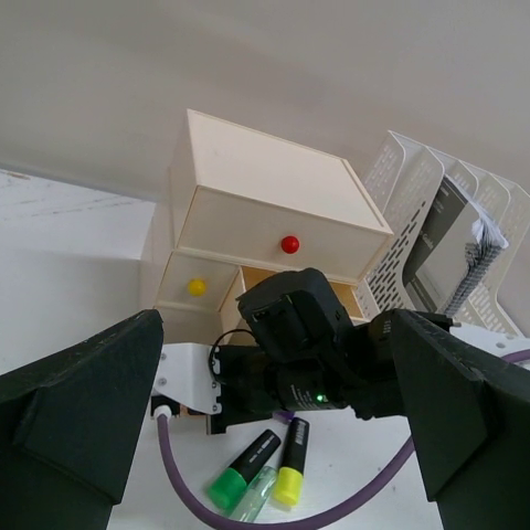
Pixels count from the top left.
### narrower than 160 mm, the drawer at (184, 269)?
Yes.

